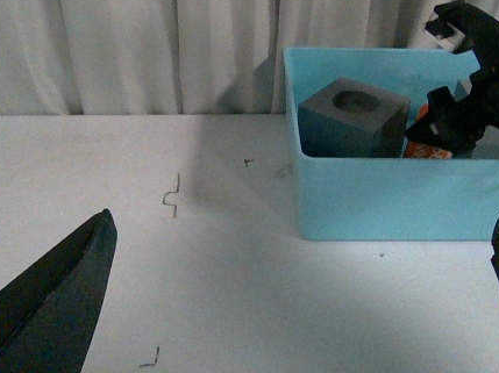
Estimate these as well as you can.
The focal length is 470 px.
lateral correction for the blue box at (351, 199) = Right
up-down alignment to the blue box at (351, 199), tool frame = 19.5 centimetres down
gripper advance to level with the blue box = 24.1 centimetres
